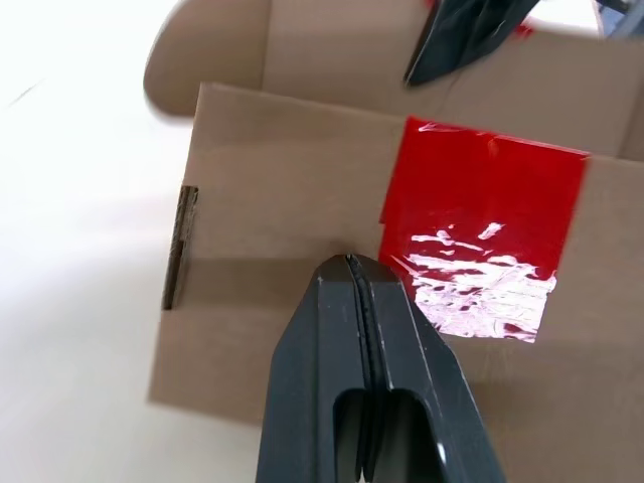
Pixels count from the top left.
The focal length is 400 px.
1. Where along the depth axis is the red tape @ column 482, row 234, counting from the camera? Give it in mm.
100mm
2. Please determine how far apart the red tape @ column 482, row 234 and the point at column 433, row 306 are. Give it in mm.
22mm
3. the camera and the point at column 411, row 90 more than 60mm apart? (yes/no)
yes
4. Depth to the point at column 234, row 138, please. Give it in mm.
102mm
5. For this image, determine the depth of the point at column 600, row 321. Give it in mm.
97mm
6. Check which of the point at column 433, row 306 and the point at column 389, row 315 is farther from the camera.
the point at column 433, row 306
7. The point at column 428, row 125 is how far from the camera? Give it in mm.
100mm
